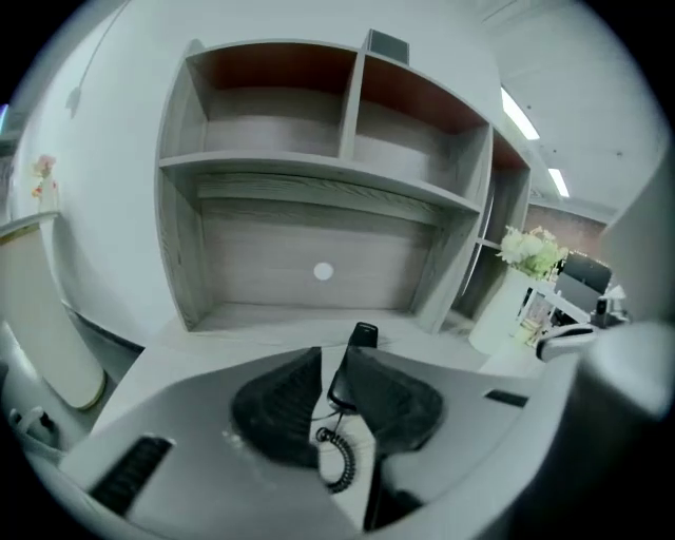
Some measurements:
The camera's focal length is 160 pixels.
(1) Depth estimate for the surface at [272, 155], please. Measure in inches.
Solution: Approximately 6.6 inches.
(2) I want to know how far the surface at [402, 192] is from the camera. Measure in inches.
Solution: That's 11.2 inches.
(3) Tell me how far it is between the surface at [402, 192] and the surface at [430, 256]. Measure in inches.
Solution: ~8.5 inches
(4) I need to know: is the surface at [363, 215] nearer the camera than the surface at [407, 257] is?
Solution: Yes.
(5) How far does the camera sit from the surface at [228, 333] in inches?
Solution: Its depth is about 11.2 inches.
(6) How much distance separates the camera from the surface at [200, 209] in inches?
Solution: It's roughly 10.3 inches from the lens.
